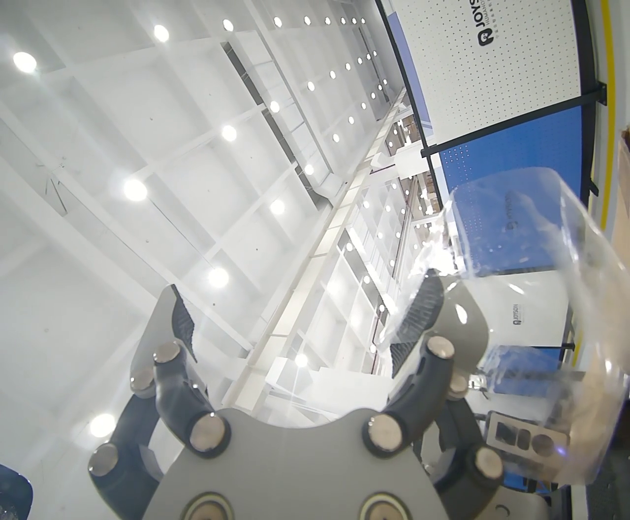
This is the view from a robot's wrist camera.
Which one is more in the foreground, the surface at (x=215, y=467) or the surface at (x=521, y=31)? The surface at (x=215, y=467)
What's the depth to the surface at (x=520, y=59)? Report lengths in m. 1.31 m
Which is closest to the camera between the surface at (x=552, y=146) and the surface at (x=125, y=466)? The surface at (x=125, y=466)
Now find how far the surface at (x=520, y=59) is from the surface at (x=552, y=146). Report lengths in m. 0.63 m
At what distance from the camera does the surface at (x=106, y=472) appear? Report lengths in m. 0.14 m
